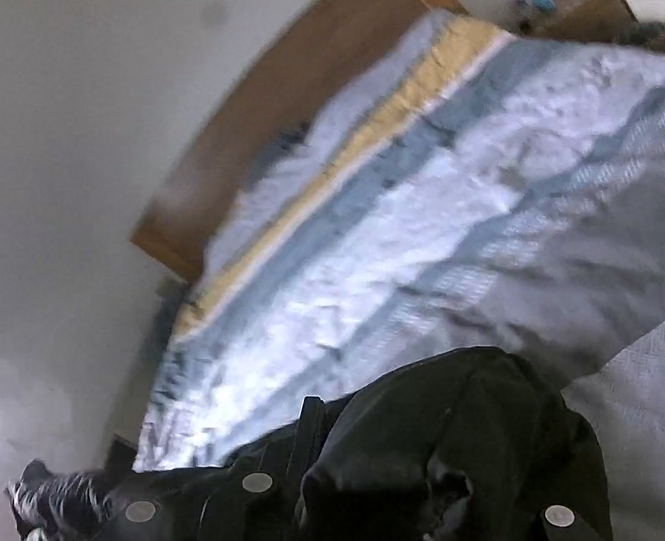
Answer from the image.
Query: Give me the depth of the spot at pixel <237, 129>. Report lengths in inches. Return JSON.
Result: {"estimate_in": 62.1}
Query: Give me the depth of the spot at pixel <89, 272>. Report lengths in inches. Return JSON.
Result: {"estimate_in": 75.1}
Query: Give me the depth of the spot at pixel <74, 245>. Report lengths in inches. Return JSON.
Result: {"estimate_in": 71.0}
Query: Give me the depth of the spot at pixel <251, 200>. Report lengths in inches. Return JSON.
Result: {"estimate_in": 60.0}
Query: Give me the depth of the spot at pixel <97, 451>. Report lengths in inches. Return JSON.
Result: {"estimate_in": 57.5}
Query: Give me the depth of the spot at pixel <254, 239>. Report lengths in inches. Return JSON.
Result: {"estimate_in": 57.8}
